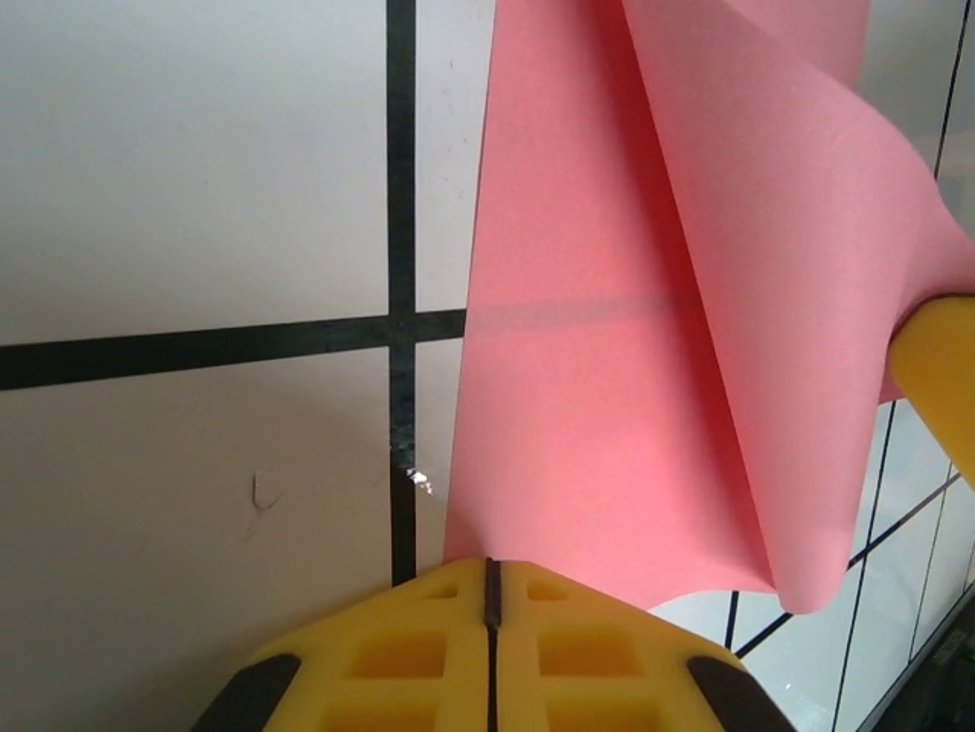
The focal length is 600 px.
<question>If I want the fingers aimed exactly at the curled sheet seen at x=709, y=235, how do I shift them without going forward (meters)? Use a full sentence.</question>
<answer>Relative to where the gripper currently aims, the curled sheet seen at x=709, y=235 lies 0.032m right and 0.050m up.</answer>
<question>how far forward must the claw go to be level with the curled sheet seen at x=709, y=235
Give it in meters. Use a full sentence.</question>
<answer>Along the gripper's pointing direction, the curled sheet seen at x=709, y=235 lies ahead of the fingertips by 0.020m.</answer>
